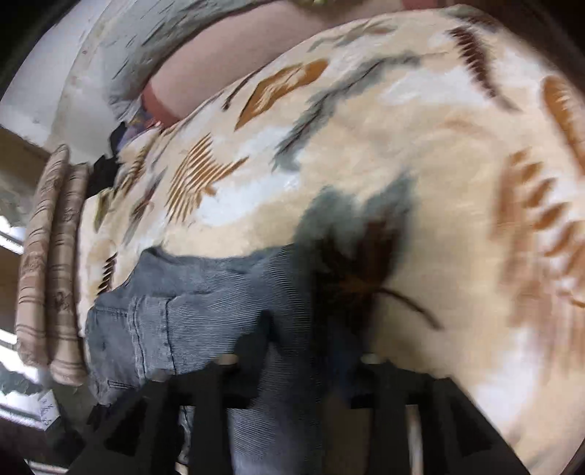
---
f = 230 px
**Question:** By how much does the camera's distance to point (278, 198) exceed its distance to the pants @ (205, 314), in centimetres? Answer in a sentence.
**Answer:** My estimate is 2.5 centimeters.

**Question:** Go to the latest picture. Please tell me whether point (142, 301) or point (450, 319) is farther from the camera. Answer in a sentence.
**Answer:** Point (142, 301) sits farther back.

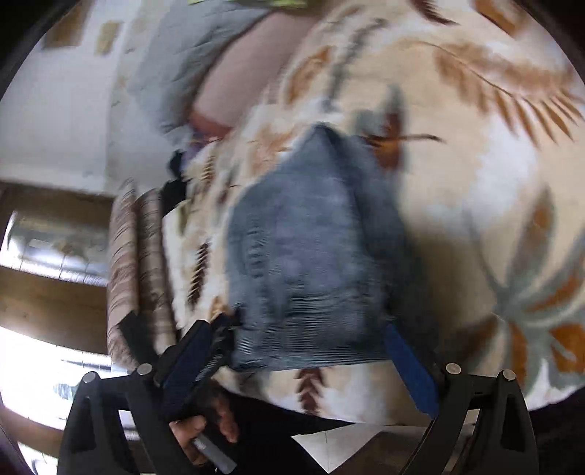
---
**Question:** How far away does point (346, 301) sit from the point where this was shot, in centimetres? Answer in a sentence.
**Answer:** It's about 15.0 centimeters away.

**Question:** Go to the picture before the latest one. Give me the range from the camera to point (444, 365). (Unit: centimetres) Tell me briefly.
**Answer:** 7.8 centimeters.

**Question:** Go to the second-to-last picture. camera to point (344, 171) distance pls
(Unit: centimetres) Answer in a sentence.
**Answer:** The depth is 14.2 centimeters.

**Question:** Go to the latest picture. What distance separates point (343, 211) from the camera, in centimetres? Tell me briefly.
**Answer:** 16.1 centimeters from the camera.

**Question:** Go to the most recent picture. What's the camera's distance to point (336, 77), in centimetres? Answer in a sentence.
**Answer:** It's about 23.6 centimeters away.

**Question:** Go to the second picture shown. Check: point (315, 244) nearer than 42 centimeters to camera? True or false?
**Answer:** true

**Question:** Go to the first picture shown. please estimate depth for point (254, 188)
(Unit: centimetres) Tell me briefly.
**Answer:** Approximately 18.3 centimeters.

